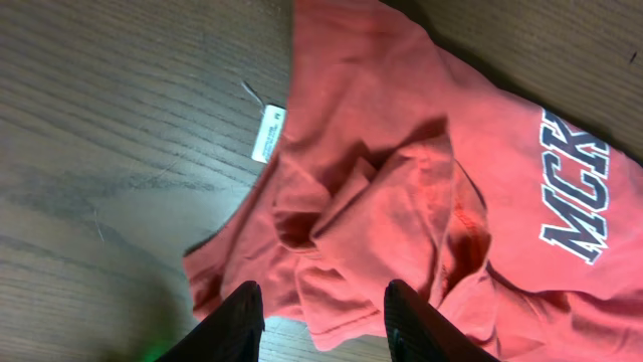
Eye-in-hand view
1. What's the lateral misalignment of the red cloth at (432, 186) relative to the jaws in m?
0.061 meters to the right
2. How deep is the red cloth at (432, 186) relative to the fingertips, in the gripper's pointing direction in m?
0.093 meters
